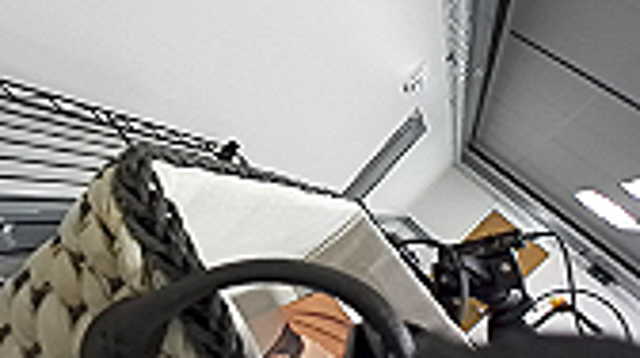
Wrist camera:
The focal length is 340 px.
> How far away does point (367, 47) sit from the point where this was shot? Tell me briefly.
The range from the camera to point (367, 47) is 1.04 metres.
> Looking at this photo, what's the depth of point (264, 139)? Tell me briefly.
Along the camera's viewing axis, point (264, 139) is 1.02 metres out.
> quick q: point (413, 165) farther from cam than point (489, 169)?
No.
> dist point (413, 165) to point (367, 47)? Tell me briefly.
Measured point to point, point (413, 165) and point (367, 47) are 1.81 metres apart.
